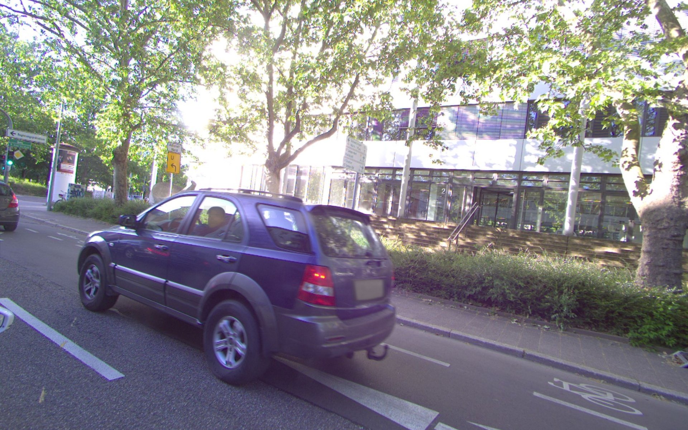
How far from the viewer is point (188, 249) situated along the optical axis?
3.60 meters

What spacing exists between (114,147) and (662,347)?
21.9m

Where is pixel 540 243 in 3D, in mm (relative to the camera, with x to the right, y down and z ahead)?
(7855, 713, 14260)

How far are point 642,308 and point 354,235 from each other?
6135 mm

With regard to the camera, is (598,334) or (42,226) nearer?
(598,334)

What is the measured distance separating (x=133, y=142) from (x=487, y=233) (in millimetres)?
18097

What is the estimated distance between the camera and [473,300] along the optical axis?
26.2ft

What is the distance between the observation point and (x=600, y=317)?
6.59 metres

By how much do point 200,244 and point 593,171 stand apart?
19.6 m

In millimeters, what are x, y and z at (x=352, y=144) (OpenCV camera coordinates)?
(182, -1916, 8829)

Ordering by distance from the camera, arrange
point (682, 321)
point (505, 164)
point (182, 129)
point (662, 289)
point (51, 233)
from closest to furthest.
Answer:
point (682, 321) → point (662, 289) → point (51, 233) → point (182, 129) → point (505, 164)

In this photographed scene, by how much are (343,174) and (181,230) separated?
2277 centimetres

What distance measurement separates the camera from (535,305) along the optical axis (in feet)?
23.5

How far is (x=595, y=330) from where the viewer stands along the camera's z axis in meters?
6.64

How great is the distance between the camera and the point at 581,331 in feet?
21.7

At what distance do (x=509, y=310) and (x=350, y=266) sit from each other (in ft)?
18.7

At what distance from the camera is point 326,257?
2.90 meters

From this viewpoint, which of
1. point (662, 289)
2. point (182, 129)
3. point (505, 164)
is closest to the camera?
point (662, 289)

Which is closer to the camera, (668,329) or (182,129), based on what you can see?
(668,329)

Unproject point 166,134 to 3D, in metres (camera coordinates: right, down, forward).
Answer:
(-9.50, -4.62, 18.77)

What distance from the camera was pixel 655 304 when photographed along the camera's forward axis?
6.22 meters

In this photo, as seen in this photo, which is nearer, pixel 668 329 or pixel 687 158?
pixel 668 329

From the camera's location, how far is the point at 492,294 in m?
7.55
